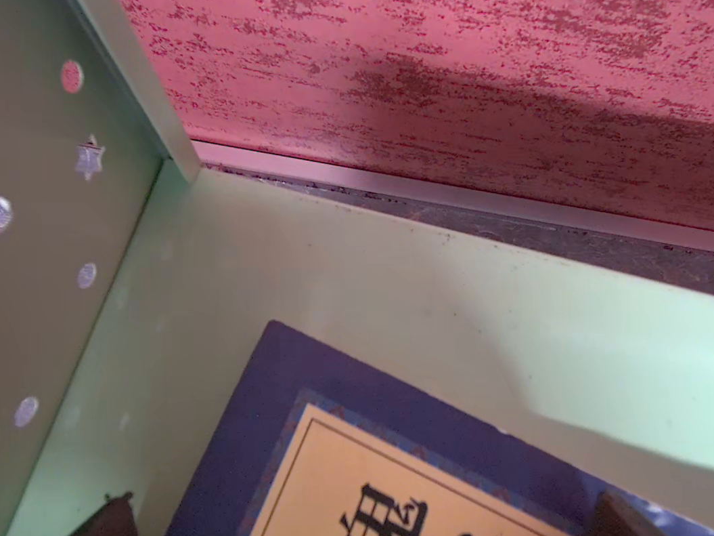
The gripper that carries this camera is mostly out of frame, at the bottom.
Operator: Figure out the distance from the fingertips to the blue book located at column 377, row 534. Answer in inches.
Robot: roughly 0.3 inches
